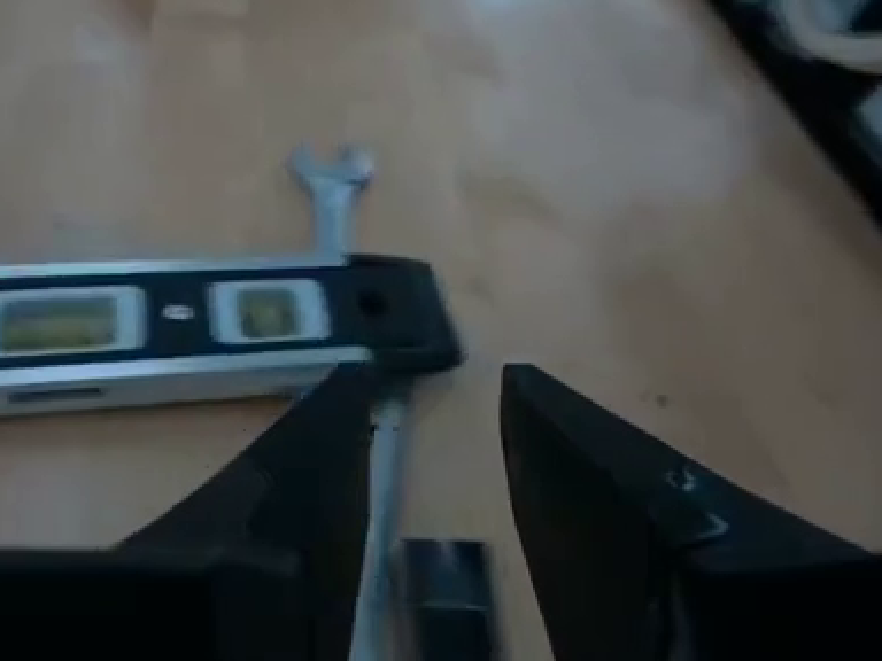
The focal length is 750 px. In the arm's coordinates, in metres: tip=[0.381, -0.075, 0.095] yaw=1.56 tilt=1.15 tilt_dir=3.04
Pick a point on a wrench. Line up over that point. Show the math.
Wrench: at (334, 180)
Going straight down, the gripper lands at: (318, 625)
Error right in the picture ≈ -0.003 m
Error up in the picture ≈ 0.161 m
Picture right, in the arm's axes = (cos(yaw), sin(yaw)) = (cos(1.56), sin(1.56)) = (0.011, 1.000)
Picture up, in the arm's axes = (-sin(yaw), cos(yaw)) = (-1.000, 0.011)
Move = error right × picture right + error up × picture up = -0.003 × (0.011, 1.000) + 0.161 × (-1.000, 0.011) = (-0.161, -0.001) m
New position = tip + move = (0.381, -0.075) + (-0.161, -0.001) = (0.220, -0.076) m
Length of the move = √((-0.161)² + (-0.001)²) = 0.161 m
Lined up before the move (within 0.02 m)? 0.161 ≥ 0.02, so no
